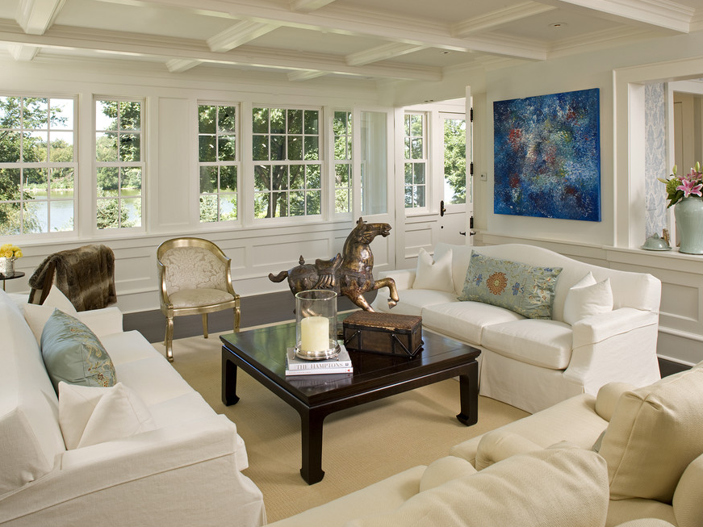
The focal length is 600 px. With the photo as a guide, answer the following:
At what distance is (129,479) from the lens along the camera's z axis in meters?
1.90

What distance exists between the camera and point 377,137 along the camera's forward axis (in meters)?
7.74

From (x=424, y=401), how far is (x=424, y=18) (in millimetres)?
2795

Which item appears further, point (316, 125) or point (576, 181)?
point (316, 125)

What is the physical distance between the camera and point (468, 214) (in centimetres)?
581

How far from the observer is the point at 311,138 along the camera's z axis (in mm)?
7527

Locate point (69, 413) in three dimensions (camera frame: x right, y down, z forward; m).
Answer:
(-0.96, 0.51, 2.00)

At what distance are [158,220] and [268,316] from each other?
1.65 meters

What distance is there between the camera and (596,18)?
4578 mm

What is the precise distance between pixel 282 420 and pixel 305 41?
11.0ft

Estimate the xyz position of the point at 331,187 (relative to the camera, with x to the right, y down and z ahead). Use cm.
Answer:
(-26, -97, 762)

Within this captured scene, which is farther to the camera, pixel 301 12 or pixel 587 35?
pixel 587 35

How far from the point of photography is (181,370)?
442cm

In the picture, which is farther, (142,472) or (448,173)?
(448,173)

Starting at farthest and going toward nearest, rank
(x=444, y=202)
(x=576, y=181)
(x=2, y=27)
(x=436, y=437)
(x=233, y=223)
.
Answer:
(x=444, y=202)
(x=233, y=223)
(x=576, y=181)
(x=2, y=27)
(x=436, y=437)

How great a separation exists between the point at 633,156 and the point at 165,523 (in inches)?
180

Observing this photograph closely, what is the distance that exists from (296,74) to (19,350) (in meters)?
5.15

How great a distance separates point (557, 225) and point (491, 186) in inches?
34.7

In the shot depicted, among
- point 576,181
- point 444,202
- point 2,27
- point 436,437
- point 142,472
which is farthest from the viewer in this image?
point 444,202

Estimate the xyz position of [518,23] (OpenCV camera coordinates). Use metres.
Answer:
(1.28, -1.85, 4.63)

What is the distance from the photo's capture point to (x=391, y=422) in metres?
3.49

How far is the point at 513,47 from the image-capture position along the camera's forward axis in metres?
5.16

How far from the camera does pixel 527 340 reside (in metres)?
3.63
